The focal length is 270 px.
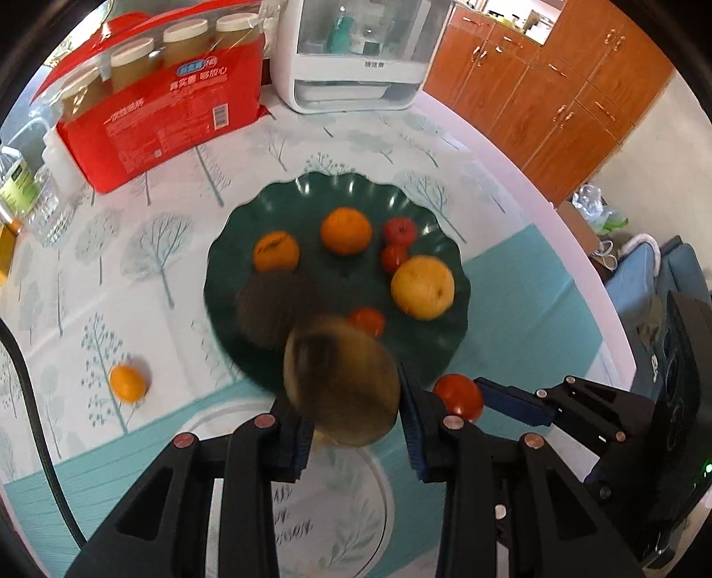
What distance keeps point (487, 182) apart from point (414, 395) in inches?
16.01

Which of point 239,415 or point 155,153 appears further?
point 155,153

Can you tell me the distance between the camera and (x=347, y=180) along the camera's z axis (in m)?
0.279

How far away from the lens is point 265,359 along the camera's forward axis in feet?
0.643

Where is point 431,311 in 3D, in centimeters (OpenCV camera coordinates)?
(6.3, 0.8, 21.8)

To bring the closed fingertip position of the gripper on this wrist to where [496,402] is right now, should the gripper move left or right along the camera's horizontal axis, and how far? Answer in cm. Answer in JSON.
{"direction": "right", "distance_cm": 9.0}

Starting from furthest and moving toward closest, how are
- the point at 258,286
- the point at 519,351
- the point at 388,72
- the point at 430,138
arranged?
1. the point at 430,138
2. the point at 388,72
3. the point at 519,351
4. the point at 258,286

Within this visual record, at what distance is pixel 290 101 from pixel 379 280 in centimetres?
31.8

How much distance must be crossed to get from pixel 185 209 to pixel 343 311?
217mm

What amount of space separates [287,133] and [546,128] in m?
1.642

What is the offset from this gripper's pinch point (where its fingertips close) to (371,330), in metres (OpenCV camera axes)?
(0.014, -0.013, 0.081)

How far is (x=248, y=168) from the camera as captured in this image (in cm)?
29.5

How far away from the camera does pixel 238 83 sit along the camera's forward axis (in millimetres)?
250

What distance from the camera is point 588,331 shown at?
303 millimetres

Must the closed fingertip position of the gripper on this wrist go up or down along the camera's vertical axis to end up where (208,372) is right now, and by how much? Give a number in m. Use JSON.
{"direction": "down", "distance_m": 0.025}

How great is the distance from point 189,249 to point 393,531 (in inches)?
13.03

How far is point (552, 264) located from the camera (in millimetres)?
335

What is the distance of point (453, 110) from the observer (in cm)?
155.7

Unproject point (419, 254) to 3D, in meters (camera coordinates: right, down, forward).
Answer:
(0.065, -0.047, 0.268)

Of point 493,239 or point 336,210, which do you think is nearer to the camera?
point 336,210

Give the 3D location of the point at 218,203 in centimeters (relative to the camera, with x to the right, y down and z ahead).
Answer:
(-15.4, -11.1, 26.7)

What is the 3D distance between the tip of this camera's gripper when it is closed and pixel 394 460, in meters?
0.127

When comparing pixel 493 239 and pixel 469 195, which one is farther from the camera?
pixel 469 195

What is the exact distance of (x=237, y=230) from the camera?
234 millimetres

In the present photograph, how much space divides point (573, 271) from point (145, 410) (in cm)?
58.8

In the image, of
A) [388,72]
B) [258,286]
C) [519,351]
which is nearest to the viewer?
[258,286]

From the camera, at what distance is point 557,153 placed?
1.107 meters
